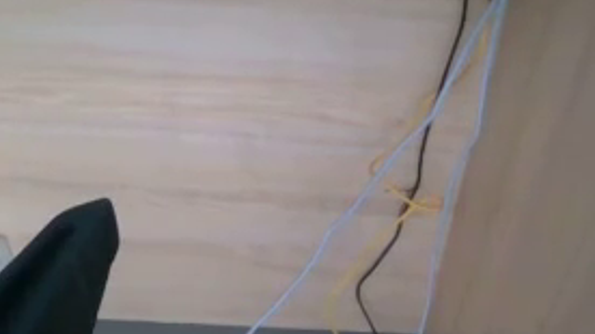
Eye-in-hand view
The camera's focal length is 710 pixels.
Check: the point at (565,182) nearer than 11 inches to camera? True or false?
False

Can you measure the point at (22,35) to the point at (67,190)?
10.5 inches

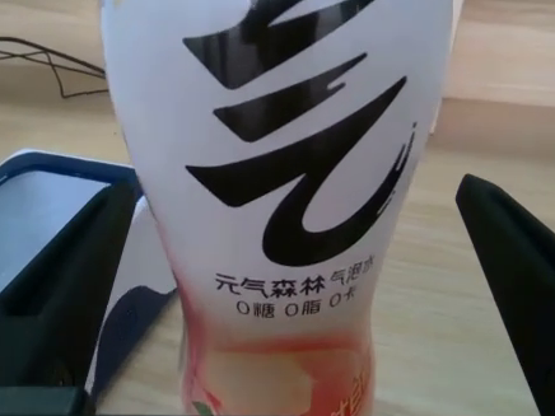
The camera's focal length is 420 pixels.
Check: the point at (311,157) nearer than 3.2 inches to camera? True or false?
True

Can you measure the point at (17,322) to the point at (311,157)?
2.3 inches

